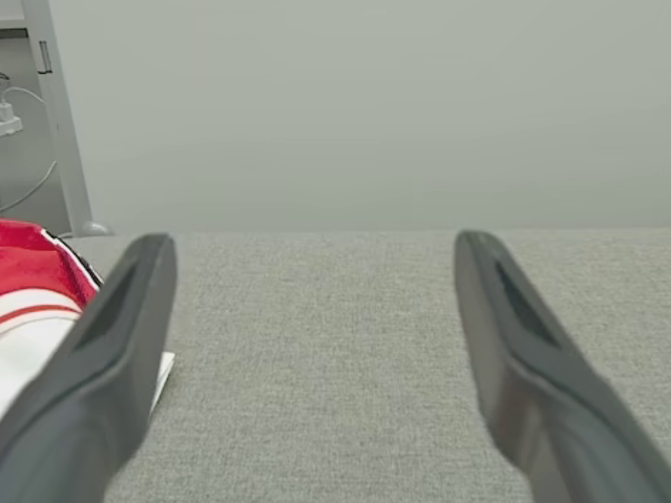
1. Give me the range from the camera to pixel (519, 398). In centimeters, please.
The z-distance from the camera to pixel (519, 398) is 8.3 centimeters.
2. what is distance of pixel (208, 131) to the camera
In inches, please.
The range from the camera to pixel (208, 131) is 29.0 inches.
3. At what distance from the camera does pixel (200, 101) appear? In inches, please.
The range from the camera to pixel (200, 101) is 28.3 inches.
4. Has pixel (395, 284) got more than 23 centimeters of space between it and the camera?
Yes.
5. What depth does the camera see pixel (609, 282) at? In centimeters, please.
In camera coordinates, pixel (609, 282) has a depth of 42.7 centimeters.
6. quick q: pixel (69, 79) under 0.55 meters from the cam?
No.
